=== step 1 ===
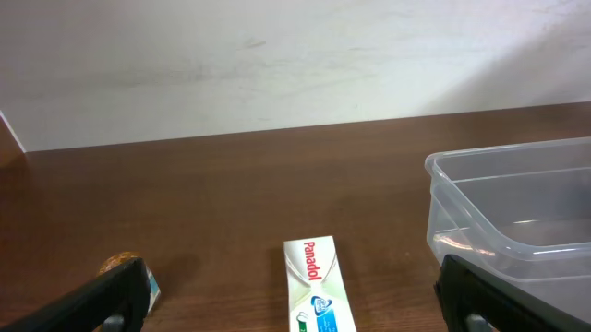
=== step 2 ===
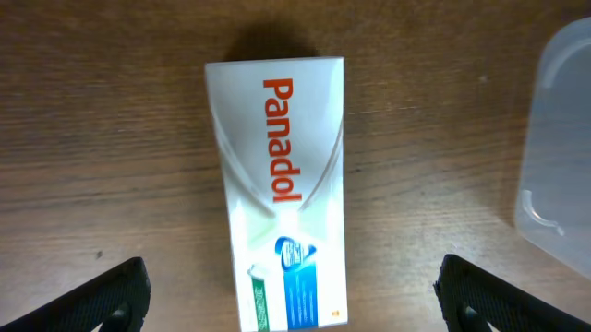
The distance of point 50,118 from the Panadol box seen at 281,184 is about 107 millimetres.
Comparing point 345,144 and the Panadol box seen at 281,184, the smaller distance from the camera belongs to the Panadol box seen at 281,184.
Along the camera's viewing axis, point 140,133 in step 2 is 137 millimetres out.
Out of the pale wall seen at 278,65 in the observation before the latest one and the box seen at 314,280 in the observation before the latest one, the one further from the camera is the pale wall.
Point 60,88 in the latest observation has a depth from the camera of 129 millimetres.
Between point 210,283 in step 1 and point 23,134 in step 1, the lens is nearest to point 210,283 in step 1.
